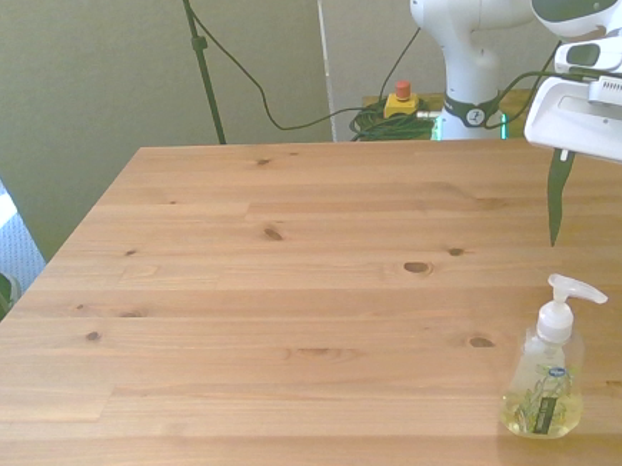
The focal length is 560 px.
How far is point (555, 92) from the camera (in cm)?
57.1
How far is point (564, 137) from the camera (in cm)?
56.5
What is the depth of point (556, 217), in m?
0.566
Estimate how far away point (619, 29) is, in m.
0.544
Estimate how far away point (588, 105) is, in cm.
56.3
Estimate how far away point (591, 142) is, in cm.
55.5
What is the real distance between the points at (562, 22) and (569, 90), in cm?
7.9
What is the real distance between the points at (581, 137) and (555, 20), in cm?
13.2
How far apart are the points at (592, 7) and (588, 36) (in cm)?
5.6
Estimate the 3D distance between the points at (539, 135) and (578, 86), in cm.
6.1
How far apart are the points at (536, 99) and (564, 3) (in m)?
0.102
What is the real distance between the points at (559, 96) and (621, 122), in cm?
6.5
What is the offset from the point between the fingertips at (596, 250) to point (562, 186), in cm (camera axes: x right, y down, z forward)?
-3.2, -6.4, 0.7
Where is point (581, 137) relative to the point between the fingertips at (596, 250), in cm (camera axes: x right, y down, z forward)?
-1.6, -11.3, -0.2
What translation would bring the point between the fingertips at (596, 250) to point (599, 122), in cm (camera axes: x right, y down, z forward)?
0.1, -12.8, -0.6
